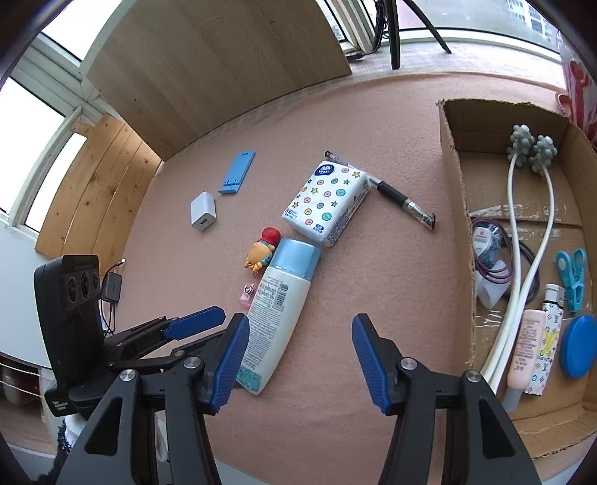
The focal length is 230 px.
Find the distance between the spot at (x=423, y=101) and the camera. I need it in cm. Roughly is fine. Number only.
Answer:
21
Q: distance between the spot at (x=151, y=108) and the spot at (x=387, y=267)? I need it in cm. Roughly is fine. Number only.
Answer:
61
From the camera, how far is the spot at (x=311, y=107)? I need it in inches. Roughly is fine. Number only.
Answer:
12
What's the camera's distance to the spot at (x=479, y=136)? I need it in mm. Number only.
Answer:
144
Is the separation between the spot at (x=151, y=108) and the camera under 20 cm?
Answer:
no
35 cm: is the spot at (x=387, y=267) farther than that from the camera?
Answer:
no
